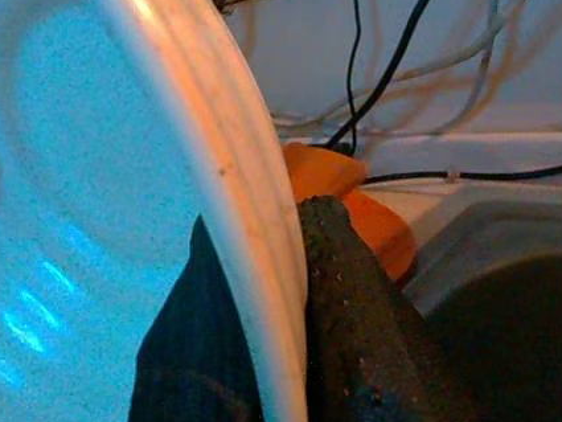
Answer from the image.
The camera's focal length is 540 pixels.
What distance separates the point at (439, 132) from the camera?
~19.7 in
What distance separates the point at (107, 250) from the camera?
~5.3 in
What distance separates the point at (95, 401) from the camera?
~5.5 in
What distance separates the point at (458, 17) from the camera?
~17.4 in
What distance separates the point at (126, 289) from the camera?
~5.3 in
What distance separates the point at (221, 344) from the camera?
~2.5 in
